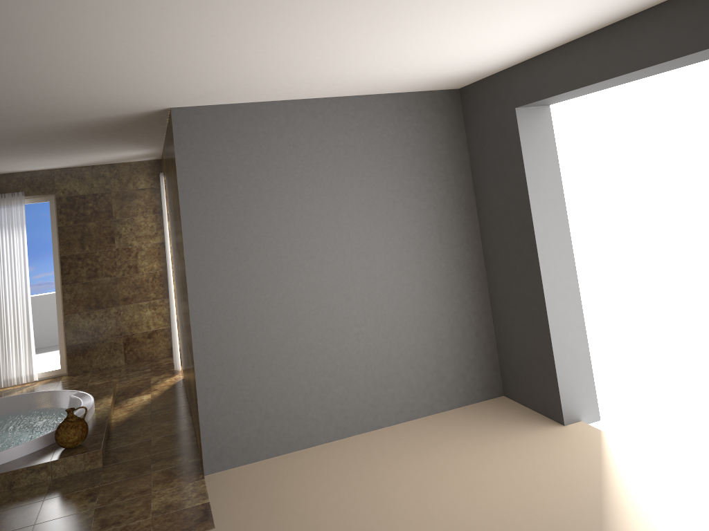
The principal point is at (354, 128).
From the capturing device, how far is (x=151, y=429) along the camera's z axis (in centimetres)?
500

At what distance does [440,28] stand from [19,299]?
21.3 ft

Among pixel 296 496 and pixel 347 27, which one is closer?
pixel 347 27

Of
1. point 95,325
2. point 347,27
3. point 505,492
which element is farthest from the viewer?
point 95,325

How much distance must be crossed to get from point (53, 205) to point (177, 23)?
238 inches

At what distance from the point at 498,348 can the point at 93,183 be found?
17.5 feet

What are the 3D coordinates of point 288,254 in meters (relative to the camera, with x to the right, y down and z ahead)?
(-0.48, 0.93, 4.38)

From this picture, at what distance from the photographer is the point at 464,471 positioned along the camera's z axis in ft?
11.8

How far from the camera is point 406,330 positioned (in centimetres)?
458

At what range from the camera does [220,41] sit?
2759 millimetres

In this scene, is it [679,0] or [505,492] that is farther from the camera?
[505,492]

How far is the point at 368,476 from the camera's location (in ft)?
12.1

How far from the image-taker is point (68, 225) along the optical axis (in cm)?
738

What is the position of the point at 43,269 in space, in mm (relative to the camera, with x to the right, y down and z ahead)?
(-10992, 5020, 21133)

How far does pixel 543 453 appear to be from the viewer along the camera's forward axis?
3.70 meters

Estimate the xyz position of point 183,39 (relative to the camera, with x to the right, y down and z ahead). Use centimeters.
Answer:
(-76, -39, 264)

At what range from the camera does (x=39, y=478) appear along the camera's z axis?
421 cm

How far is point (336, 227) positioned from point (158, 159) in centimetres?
412

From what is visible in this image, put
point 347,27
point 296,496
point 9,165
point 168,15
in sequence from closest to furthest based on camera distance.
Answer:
1. point 168,15
2. point 347,27
3. point 296,496
4. point 9,165

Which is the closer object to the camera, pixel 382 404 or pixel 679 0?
pixel 679 0

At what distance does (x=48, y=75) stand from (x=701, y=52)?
125 inches

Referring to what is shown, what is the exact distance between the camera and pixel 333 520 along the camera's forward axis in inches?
127

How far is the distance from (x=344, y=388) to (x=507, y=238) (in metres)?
1.63
